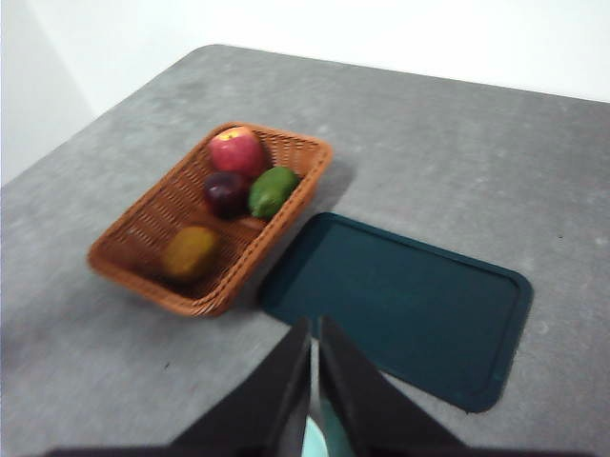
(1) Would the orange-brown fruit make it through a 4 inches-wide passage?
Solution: yes
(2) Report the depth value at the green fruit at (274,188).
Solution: 20.7 inches
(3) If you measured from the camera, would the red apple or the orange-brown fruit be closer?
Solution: the orange-brown fruit
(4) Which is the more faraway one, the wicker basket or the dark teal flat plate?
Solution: the wicker basket
